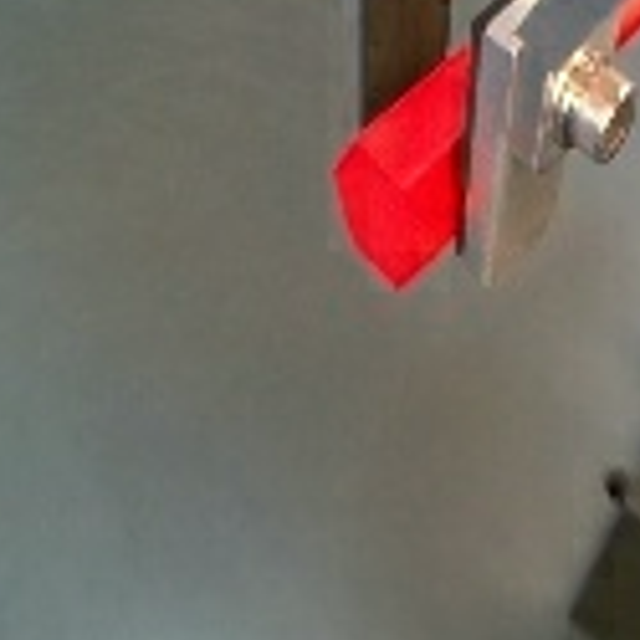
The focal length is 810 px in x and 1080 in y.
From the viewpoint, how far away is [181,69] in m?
0.275

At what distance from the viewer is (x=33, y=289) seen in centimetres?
23.7

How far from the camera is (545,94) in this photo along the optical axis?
4.65 inches

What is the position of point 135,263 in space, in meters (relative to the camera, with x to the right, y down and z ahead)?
(-0.053, -0.012, 0.240)

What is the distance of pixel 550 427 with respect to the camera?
0.212 metres

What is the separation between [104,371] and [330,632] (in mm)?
83

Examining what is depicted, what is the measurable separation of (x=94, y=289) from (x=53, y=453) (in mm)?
40

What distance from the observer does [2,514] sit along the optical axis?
0.677ft

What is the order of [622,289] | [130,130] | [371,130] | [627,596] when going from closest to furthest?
[371,130], [627,596], [622,289], [130,130]

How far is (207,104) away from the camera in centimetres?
26.7

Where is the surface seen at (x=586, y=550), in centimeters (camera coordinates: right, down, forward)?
(6.7, 4.4, 19.6)

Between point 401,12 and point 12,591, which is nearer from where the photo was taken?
point 401,12

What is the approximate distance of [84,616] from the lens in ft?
0.636

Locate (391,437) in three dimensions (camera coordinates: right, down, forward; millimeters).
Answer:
(19, 23, 212)

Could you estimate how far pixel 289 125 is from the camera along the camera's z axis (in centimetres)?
26.3

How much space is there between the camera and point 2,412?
219 millimetres

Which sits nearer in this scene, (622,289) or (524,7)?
(524,7)

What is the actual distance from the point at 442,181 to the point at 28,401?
0.130m

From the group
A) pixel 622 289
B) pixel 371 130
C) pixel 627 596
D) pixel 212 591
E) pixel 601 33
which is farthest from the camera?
pixel 622 289

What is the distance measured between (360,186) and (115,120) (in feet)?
0.473

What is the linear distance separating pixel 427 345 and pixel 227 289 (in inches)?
2.31

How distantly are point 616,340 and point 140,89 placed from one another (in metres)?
0.163

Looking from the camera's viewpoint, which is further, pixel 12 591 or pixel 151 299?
pixel 151 299
